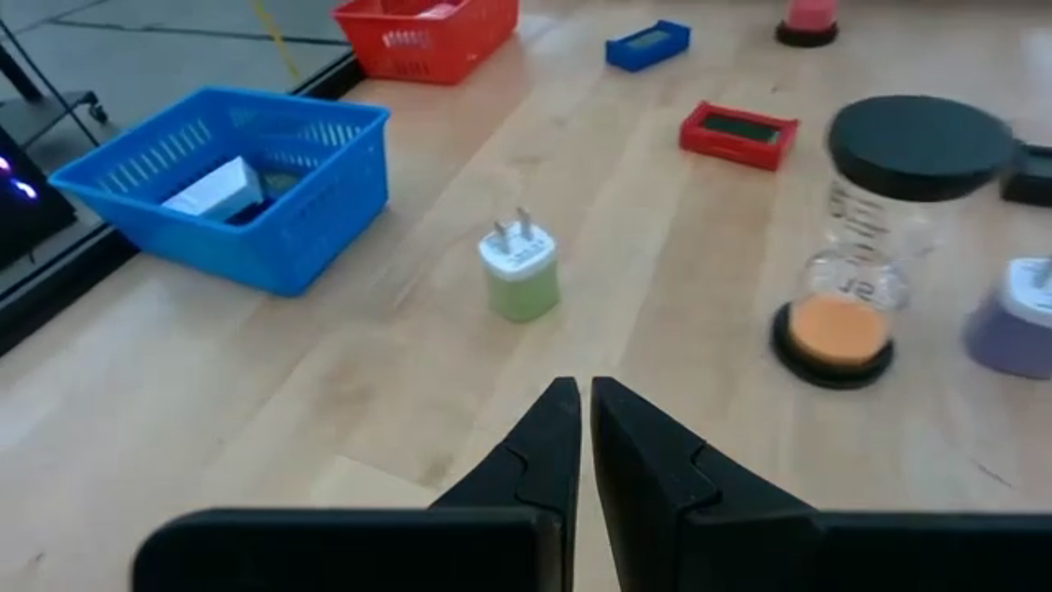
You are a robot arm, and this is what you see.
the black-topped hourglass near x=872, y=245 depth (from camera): 169 millimetres
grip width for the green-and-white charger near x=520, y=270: 31 millimetres
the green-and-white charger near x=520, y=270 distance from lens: 228 millimetres
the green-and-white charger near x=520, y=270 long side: 46 millimetres
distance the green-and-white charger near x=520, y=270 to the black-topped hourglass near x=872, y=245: 128 millimetres
